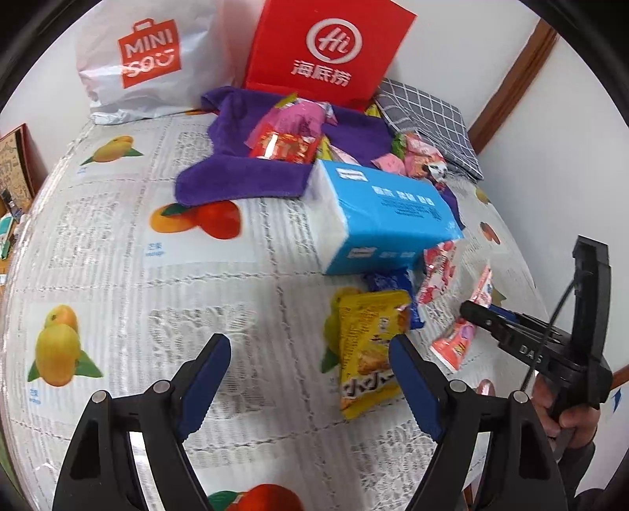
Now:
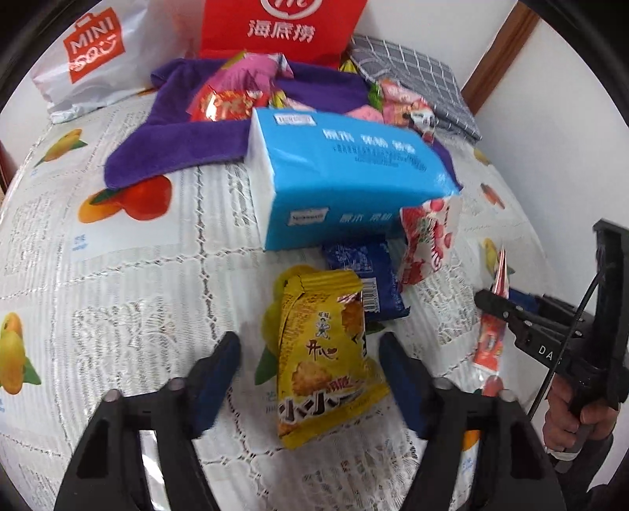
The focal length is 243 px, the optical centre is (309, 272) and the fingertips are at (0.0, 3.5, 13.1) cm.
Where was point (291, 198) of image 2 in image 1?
[357, 240]
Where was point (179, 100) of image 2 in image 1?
[235, 131]
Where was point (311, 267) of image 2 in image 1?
[356, 288]
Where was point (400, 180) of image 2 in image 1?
[424, 228]
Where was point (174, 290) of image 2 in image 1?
[255, 300]
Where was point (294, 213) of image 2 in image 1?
[354, 249]
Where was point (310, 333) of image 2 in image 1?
[373, 331]
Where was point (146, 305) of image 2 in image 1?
[230, 310]
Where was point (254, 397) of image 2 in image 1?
[320, 382]
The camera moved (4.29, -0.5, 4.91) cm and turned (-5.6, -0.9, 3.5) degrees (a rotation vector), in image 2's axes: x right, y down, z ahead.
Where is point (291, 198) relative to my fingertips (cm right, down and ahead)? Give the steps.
Match in image 1: (357, 240)
Lens distortion: small
Corrected for the turn = (357, 240) rotated by (5.6, 0.9, -3.5) degrees = (359, 212)
Parallax in x = 359 - 291 = 68 px
Pixels from centre = 359 - 309 = 50 px
Depth = (focal length * move right - pixels from centre * move ahead) / parallax = (243 * 4.29 - 50 * 4.91) / 68 = (1042.47 - 245.5) / 68 = 796.97 / 68 = 11.7 cm
Right of the camera = (x - centre x) * depth / focal length = (291 - 309) * 11.7 / 243 = -0.9 cm
Down from the camera = (y - centre y) * depth / focal length = (198 - 272) * 11.7 / 243 = -3.6 cm
From the fingertips = (right, down, depth) - fingertips = (-0.9, -3.6, 11.7) - (0.0, 3.5, 13.1) = (-0.9, -7.1, -1.4) cm
Would the fingertips close on that exact spot? no
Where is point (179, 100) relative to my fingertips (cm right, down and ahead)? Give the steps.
Match in image 1: (235, 131)
Lens distortion: too large to triangulate
Depth by eye ≈ 18.4 cm
Right of the camera ≈ -14.2 cm
Down from the camera ≈ -18.7 cm
From the fingertips = (right, down, depth) - fingertips = (-14.2, -18.7, 18.4) - (0.0, 3.5, 13.1) = (-14.2, -22.2, 5.3) cm
Would the fingertips close on that exact spot? no
